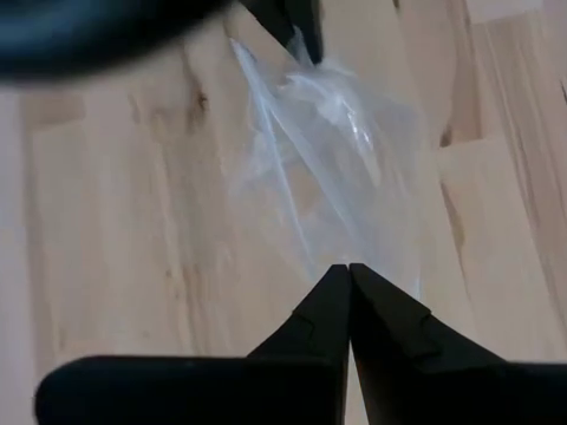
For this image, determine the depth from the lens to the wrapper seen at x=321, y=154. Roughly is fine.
That's 24cm.
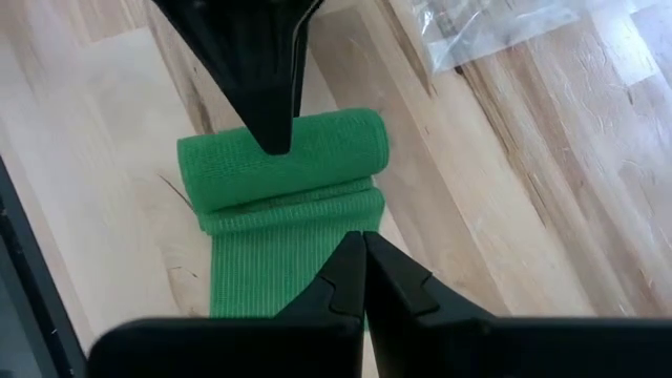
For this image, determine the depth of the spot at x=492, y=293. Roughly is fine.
That's 22cm.
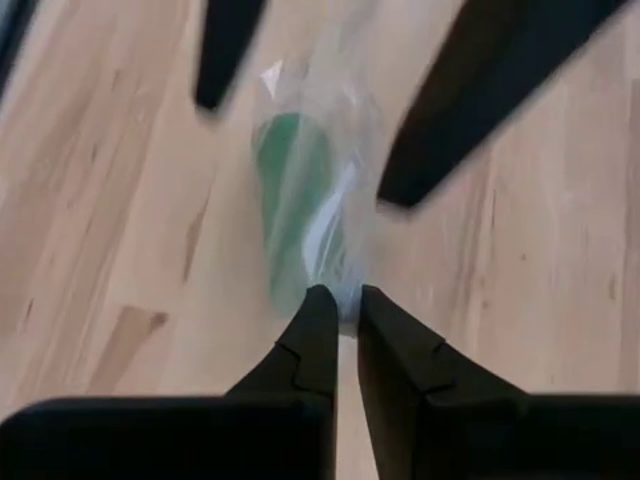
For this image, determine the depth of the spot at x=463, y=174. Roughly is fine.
That's 28cm.
